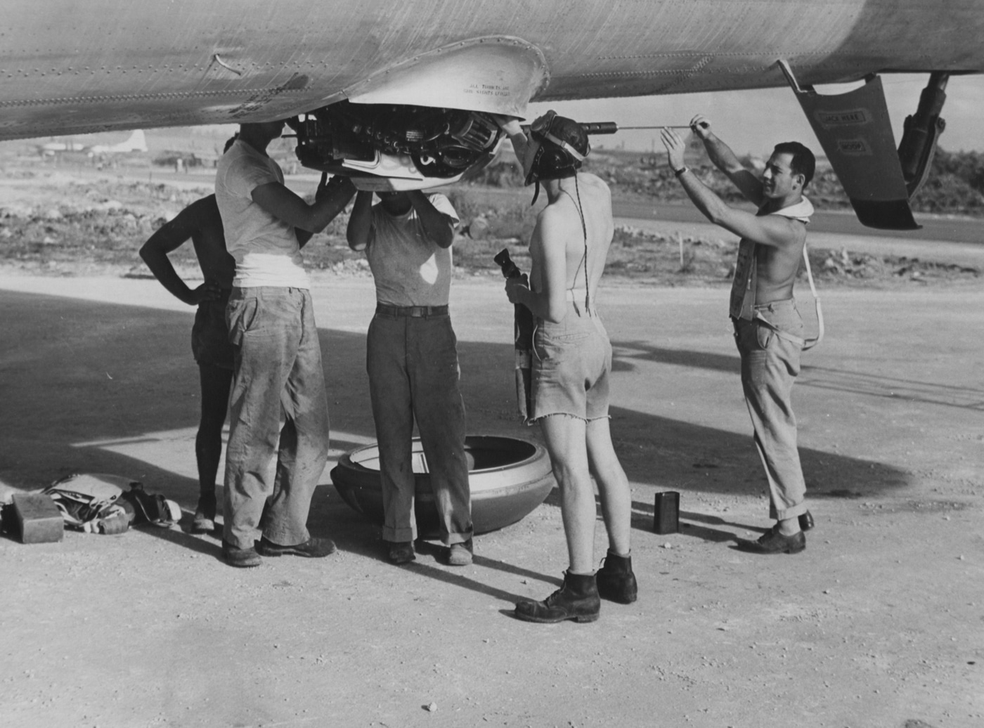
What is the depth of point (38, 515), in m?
6.180
